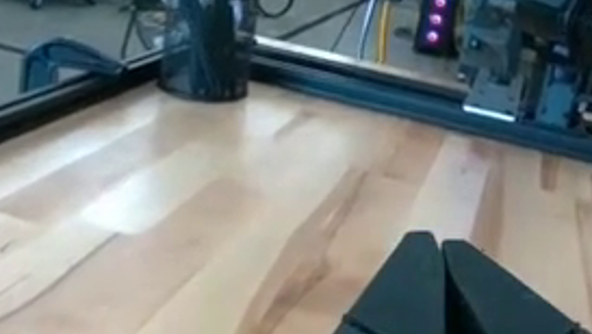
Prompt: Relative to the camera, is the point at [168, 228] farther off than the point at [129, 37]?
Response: No.

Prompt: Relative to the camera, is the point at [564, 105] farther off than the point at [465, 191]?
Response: Yes.

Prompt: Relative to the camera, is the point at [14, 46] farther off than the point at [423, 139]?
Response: Yes.

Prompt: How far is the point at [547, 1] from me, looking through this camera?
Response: 23.2 inches.

